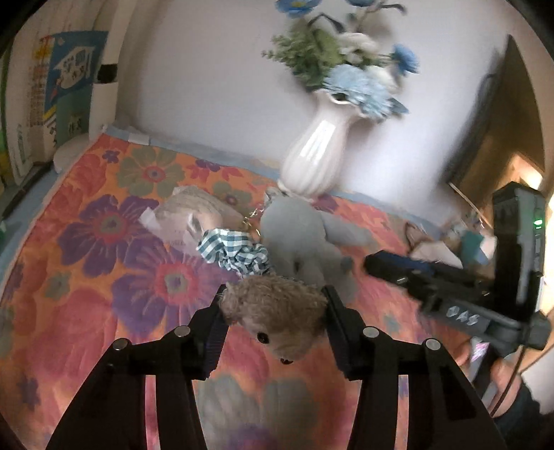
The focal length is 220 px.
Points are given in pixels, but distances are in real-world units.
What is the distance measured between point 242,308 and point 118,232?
0.519 feet

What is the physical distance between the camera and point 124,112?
0.950 feet

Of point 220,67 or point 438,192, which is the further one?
point 438,192

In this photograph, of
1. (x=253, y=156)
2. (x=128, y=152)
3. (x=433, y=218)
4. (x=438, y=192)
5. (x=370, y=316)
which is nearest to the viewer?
(x=370, y=316)

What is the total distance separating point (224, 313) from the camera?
0.308ft

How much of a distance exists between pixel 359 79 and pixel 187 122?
28.9 cm

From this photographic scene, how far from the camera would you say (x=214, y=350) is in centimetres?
7.4

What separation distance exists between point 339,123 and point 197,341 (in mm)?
295

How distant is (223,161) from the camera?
0.333 metres

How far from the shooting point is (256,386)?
123 millimetres

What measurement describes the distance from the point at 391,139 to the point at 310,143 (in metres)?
0.260

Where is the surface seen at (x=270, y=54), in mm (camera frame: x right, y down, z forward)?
(-9, -241, 239)

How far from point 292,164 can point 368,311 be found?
0.717 ft

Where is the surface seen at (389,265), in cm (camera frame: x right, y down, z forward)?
(8.3, 2.9, 14.4)

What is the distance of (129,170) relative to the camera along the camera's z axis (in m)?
0.227

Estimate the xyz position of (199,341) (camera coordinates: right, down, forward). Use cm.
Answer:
(-2.8, 4.2, 6.8)

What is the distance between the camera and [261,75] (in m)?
0.306

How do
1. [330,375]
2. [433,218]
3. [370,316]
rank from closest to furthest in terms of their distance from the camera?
[330,375] < [370,316] < [433,218]

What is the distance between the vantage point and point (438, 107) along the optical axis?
0.360 m

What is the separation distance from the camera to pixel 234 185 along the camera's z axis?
29.8cm

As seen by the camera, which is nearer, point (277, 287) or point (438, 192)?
point (277, 287)

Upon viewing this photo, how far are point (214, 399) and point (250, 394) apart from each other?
0.085 feet

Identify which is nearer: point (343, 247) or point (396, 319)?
point (396, 319)
